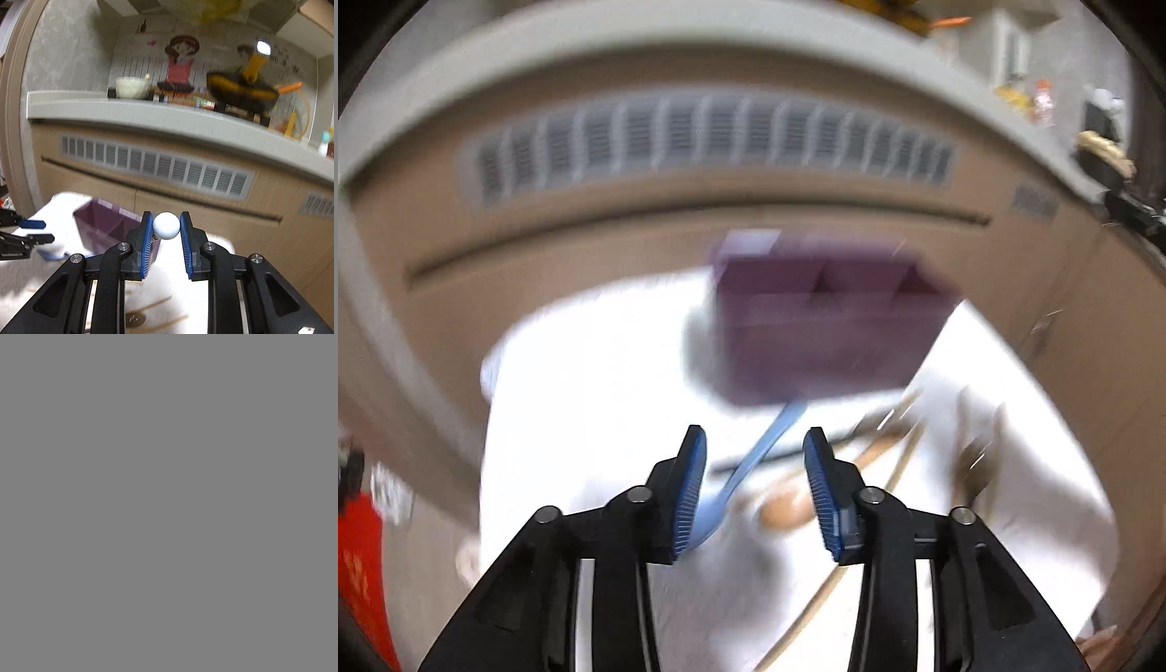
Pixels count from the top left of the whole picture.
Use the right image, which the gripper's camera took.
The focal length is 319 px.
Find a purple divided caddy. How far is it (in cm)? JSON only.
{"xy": [830, 331], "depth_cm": 19.5}
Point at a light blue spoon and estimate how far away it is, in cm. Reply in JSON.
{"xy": [752, 459], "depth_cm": 22.5}
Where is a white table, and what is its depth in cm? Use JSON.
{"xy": [586, 392], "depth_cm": 25.1}
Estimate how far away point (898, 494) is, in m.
0.21
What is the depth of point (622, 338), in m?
0.30
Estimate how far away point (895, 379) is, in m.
0.26
